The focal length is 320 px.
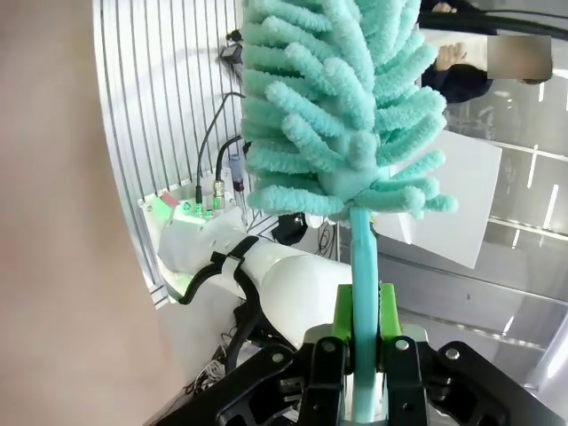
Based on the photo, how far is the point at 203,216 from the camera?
0.594m

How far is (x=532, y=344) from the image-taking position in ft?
7.129

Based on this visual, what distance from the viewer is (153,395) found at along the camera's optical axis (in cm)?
47.5

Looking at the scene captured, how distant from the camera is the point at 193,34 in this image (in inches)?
22.06

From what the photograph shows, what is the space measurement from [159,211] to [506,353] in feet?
10.635

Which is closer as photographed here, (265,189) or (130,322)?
(265,189)

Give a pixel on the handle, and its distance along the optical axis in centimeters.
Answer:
(363, 294), 10.9 centimeters

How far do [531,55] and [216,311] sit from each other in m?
2.264

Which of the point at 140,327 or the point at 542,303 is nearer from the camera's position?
the point at 140,327

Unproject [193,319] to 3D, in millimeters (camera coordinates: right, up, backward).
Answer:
(-566, -629, -1865)

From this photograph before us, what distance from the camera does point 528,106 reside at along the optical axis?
5.523 ft

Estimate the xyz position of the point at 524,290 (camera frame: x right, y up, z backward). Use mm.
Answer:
(2013, -612, -2135)

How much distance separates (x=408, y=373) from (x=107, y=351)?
0.454 metres

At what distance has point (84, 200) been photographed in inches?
13.31

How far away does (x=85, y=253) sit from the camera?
34.9cm

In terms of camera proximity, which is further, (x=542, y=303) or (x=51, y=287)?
(x=542, y=303)

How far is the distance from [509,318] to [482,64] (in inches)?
90.01

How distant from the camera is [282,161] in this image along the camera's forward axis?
11.3 cm
